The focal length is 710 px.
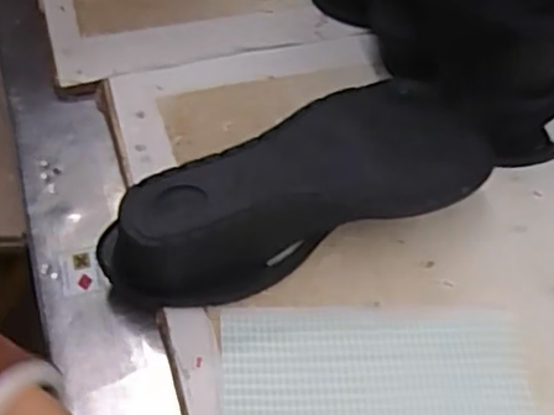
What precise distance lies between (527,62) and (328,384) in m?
0.26

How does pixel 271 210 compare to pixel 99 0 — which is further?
pixel 99 0

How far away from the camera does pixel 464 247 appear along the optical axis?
524mm

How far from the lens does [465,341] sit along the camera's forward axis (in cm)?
48.5

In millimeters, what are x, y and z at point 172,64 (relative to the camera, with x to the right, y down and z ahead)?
(-89, -122, 607)

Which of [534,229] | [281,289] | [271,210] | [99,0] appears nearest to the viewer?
[271,210]

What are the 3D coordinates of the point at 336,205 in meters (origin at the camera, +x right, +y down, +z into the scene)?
(0.038, -0.001, 0.457)

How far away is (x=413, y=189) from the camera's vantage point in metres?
0.46

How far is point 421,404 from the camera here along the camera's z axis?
1.513 feet

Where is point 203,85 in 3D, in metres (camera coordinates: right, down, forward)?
(-0.062, -0.103, 0.601)

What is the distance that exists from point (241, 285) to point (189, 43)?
0.25 meters

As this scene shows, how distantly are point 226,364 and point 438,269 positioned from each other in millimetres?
168

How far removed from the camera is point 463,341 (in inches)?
19.11

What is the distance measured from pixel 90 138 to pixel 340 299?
246 mm

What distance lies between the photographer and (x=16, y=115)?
587 millimetres

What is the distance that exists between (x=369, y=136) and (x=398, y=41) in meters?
0.14

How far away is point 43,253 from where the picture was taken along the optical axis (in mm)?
513

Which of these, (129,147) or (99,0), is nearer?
(129,147)

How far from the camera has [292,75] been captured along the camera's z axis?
608mm

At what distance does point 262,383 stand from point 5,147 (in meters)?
0.54

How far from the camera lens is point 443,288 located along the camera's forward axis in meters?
0.51

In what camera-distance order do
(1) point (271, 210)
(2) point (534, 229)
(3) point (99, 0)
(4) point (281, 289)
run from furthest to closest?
(3) point (99, 0) > (2) point (534, 229) > (4) point (281, 289) > (1) point (271, 210)

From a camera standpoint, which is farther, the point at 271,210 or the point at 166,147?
the point at 166,147
